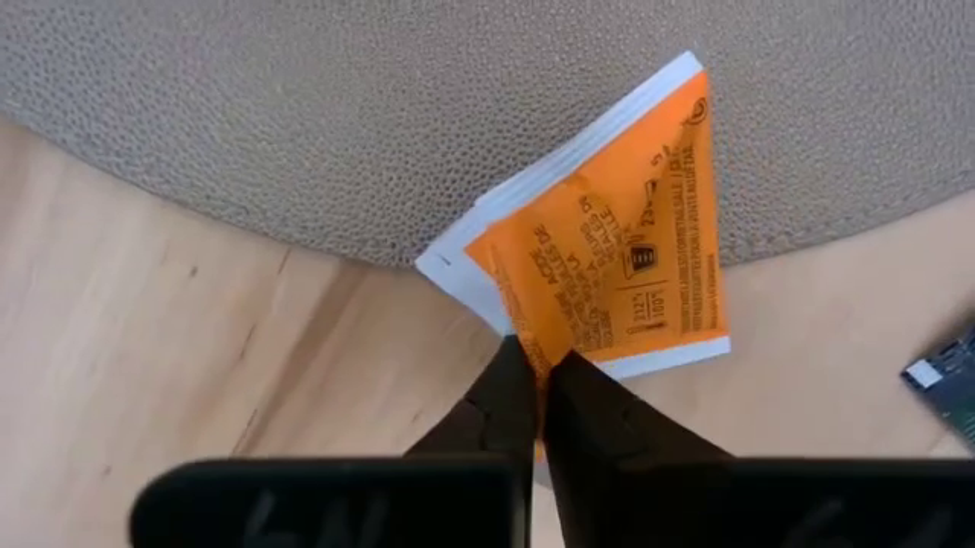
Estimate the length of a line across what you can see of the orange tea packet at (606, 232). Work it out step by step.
True size ≈ 5.3 cm
Edge pixels: (551, 154), (697, 360)
Size in the image = √((697 − 551)² + (360 − 154)²) = 252 px
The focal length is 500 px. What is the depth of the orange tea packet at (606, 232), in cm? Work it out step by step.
Depth = focal length × true size / size in the image = 500 × 5.3 / 252 = 10.5 cm
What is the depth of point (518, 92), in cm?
9.3
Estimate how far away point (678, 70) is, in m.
0.090
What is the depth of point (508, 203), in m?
0.093
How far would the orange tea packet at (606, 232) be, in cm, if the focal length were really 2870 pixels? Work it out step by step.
Depth = focal length × true size / size in the image = 2870 × 5.3 / 252 = 60.4 cm
